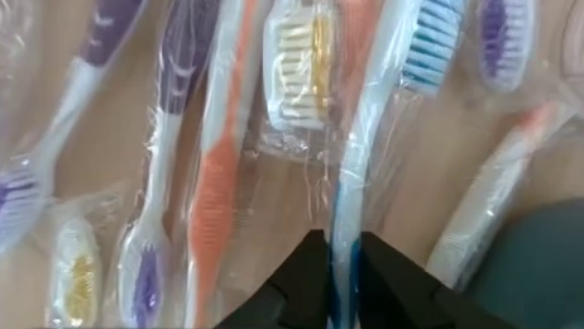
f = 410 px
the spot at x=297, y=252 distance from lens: 9.0 cm.
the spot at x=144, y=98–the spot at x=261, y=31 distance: 3.8 cm.
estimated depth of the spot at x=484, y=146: 12.2 cm.
